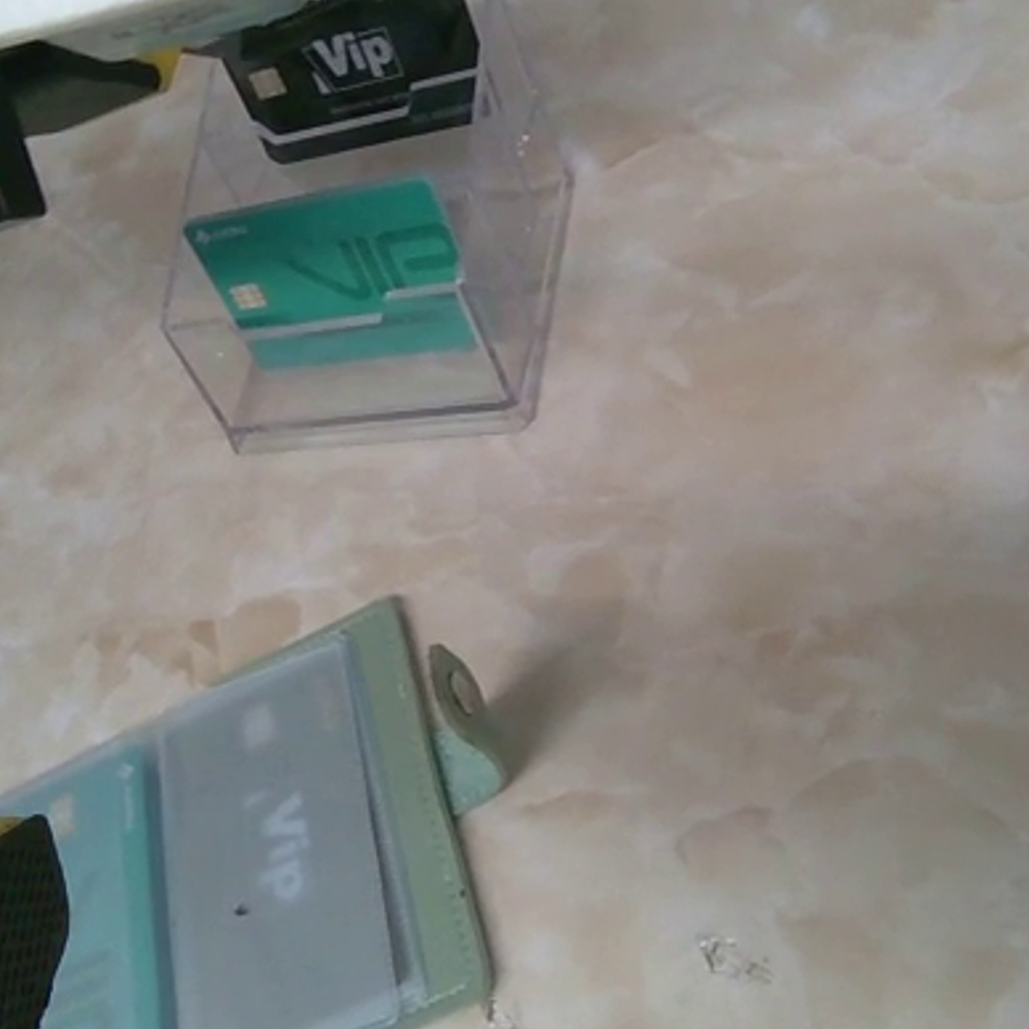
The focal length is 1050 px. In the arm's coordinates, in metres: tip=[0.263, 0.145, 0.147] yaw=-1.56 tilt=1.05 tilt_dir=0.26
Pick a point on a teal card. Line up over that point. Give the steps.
Teal card: at (351, 279)
Where the gripper would land: (843, 995)
Offset right in the picture ≈ -0.109 m
Offset up in the picture ≈ 0.191 m
Picture right, in the arm's axes = (cos(yaw), sin(yaw)) = (cos(-1.56), sin(-1.56)) = (0.011, -1.000)
Picture up, in the arm's axes = (-sin(yaw), cos(yaw)) = (1.000, 0.011)
Move = offset right × picture right + offset up × picture up = -0.109 × (0.011, -1.000) + 0.191 × (1.000, 0.011) = (0.190, 0.111) m
Goal = tip + move = (0.263, 0.145) + (0.190, 0.111) = (0.453, 0.256) m
Distance to move = √(0.190² + 0.111²) = 0.220 m
Lined up before moving (within 0.02 m)? 0.220 ≥ 0.02, so no
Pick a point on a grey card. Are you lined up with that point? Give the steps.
Grey card: at (277, 849)
Where the gripper would land: (843, 995)
Offset right in the picture ≈ -0.131 m
Offset up in the picture ≈ 0.036 m
Picture right, in the arm's axes = (cos(yaw), sin(yaw)) = (cos(-1.56), sin(-1.56)) = (0.011, -1.000)
Picture up, in the arm's axes = (-sin(yaw), cos(yaw)) = (1.000, 0.011)
Move = offset right × picture right + offset up × picture up = -0.131 × (0.011, -1.000) + 0.036 × (1.000, 0.011) = (0.035, 0.131) m
Goal = tip + move = (0.263, 0.145) + (0.035, 0.131) = (0.298, 0.276) m
Distance to move = √(0.035² + 0.131²) = 0.136 m
Lined up (within 0.02 m)? 0.136 ≥ 0.02, so no
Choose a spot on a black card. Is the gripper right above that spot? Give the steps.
Black card: at (364, 67)
Where the gripper would land: (843, 995)
Offset right in the picture ≈ -0.097 m
Offset up in the picture ≈ 0.255 m
Picture right, in the arm's axes = (cos(yaw), sin(yaw)) = (cos(-1.56), sin(-1.56)) = (0.011, -1.000)
Picture up, in the arm's axes = (-sin(yaw), cos(yaw)) = (1.000, 0.011)
Move = offset right × picture right + offset up × picture up = -0.097 × (0.011, -1.000) + 0.255 × (1.000, 0.011) = (0.254, 0.100) m
Goal = tip + move = (0.263, 0.145) + (0.254, 0.100) = (0.517, 0.245) m
Distance to move = √(0.254² + 0.100²) = 0.273 m
Lined up (within 0.02 m)? 0.273 ≥ 0.02, so no
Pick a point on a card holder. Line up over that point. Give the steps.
Card holder: at (107, 873)
Where the gripper would land: (843, 995)
Offset right in the picture ≈ -0.182 m
Offset up in the picture ≈ 0.034 m
Picture right, in the arm's axes = (cos(yaw), sin(yaw)) = (cos(-1.56), sin(-1.56)) = (0.011, -1.000)
Picture up, in the arm's axes = (-sin(yaw), cos(yaw)) = (1.000, 0.011)
Move = offset right × picture right + offset up × picture up = -0.182 × (0.011, -1.000) + 0.034 × (1.000, 0.011) = (0.032, 0.182) m
Goal = tip + move = (0.263, 0.145) + (0.032, 0.182) = (0.295, 0.327) m
Distance to move = √(0.032² + 0.182²) = 0.185 m
Lined up before moving (within 0.02 m)? 0.185 ≥ 0.02, so no
